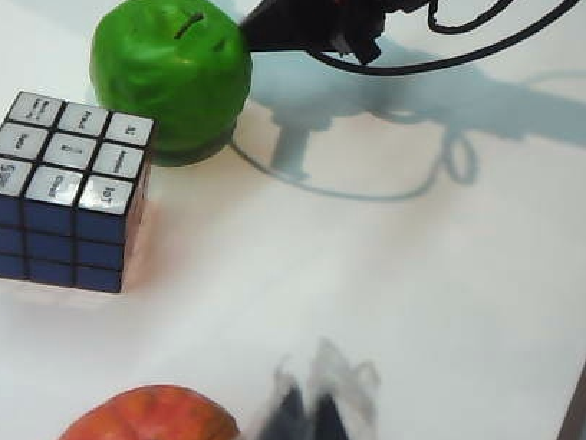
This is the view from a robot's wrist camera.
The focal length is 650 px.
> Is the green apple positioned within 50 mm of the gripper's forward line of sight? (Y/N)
N.
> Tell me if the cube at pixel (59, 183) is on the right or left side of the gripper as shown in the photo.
Left.
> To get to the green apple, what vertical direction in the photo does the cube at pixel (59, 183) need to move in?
Up.
